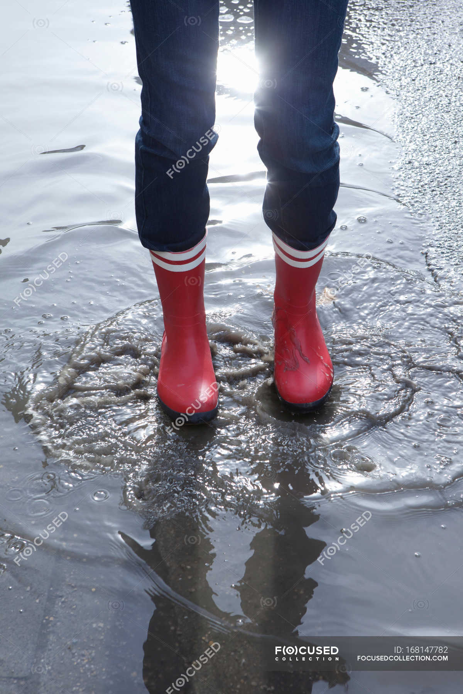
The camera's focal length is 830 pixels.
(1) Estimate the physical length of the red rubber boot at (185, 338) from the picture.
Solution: 0.30 m
